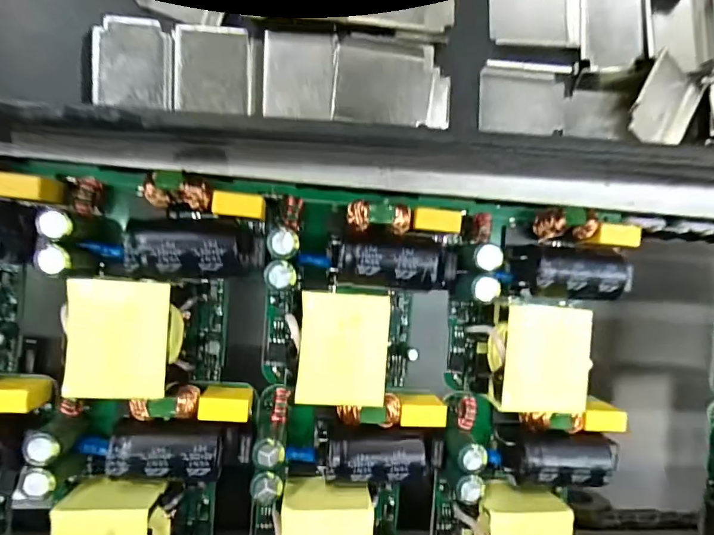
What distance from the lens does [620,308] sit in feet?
0.835

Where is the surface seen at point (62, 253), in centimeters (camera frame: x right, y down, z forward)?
(-6.9, -0.3, 11.2)

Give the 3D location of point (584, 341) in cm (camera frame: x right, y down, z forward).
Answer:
(6.0, 1.9, 12.4)

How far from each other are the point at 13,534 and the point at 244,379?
0.076 metres

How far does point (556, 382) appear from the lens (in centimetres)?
12.2

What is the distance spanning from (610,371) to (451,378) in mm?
159

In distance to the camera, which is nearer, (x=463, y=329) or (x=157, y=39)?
(x=157, y=39)

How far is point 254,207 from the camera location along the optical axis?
12.3 centimetres

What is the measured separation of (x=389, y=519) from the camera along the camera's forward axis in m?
0.141

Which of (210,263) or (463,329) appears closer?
(210,263)

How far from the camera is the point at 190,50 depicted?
0.370 ft

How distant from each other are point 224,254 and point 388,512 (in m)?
0.090

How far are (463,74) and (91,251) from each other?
106 mm

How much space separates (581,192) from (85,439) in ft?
0.511

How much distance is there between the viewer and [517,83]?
127 mm

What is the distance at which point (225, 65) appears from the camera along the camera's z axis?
11.4 centimetres

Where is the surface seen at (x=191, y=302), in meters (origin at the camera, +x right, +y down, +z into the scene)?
(-0.044, 0.009, 0.127)

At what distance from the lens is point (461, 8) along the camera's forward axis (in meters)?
0.125

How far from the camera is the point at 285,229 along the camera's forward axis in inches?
4.66
